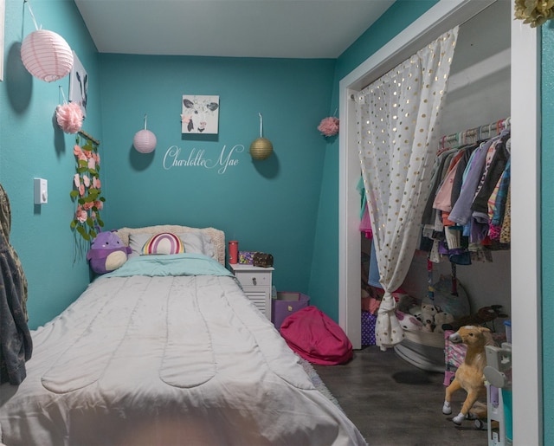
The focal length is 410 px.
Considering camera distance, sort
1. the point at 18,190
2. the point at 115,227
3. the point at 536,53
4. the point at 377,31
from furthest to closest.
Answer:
the point at 115,227 > the point at 377,31 > the point at 18,190 > the point at 536,53

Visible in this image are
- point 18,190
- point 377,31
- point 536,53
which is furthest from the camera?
point 377,31

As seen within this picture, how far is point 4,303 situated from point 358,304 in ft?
8.67

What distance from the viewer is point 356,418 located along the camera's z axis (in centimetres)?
213

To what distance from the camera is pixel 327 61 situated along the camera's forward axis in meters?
3.76

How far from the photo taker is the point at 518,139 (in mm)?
1551

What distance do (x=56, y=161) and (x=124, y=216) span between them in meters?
1.47

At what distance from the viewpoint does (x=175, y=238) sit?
11.3 feet

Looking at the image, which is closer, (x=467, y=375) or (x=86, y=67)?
(x=467, y=375)

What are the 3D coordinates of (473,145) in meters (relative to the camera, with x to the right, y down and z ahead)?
(1.12, -0.44, 2.36)

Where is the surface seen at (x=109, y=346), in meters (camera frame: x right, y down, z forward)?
(-0.60, 0.44, 1.48)

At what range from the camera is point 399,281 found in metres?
2.66

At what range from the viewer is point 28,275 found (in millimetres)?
1799

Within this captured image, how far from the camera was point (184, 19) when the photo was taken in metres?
2.95

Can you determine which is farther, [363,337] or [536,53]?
[363,337]

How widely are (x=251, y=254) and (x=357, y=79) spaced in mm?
1698

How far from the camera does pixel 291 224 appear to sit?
3930 millimetres

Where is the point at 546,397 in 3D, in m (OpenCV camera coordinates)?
(0.93, 0.60, 1.42)

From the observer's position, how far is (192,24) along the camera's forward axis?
9.95 feet

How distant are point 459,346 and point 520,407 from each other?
935 millimetres

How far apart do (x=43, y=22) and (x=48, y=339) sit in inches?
60.5

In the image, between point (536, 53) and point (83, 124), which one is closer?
point (536, 53)

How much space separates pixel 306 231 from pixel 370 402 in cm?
190
